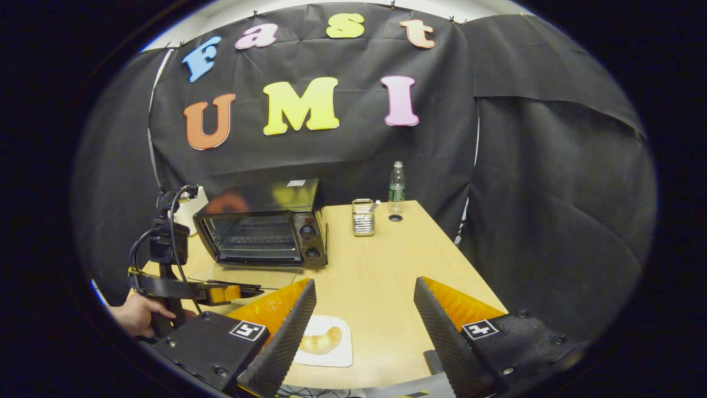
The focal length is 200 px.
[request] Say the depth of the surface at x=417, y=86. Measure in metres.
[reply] 0.792 metres.
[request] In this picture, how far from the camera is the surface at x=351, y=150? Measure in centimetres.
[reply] 90.1 centimetres.
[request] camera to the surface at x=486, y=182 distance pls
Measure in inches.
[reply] 34.0 inches.
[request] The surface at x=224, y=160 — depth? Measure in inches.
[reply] 31.3 inches.
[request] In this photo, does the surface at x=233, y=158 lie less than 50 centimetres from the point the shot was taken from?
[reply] No.
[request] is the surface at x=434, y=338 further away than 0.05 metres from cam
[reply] Yes.
